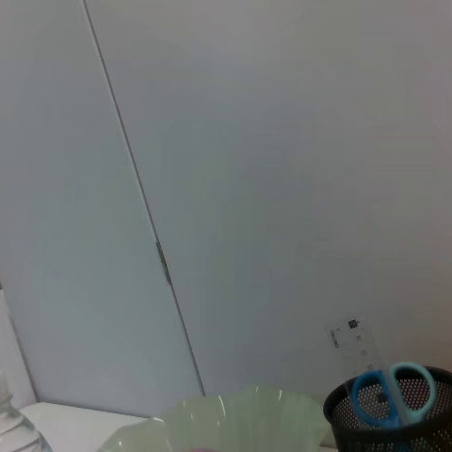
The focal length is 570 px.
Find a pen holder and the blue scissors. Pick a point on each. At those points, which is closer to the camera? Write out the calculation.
Pen holder: pixel (445, 430), depth ≈ 30.7 cm
Blue scissors: pixel (401, 414), depth ≈ 34.8 cm
Compare the depths: 30.7 < 34.8
Closer: pen holder
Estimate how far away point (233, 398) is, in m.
0.555
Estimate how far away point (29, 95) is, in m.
0.693
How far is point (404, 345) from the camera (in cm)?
43.4
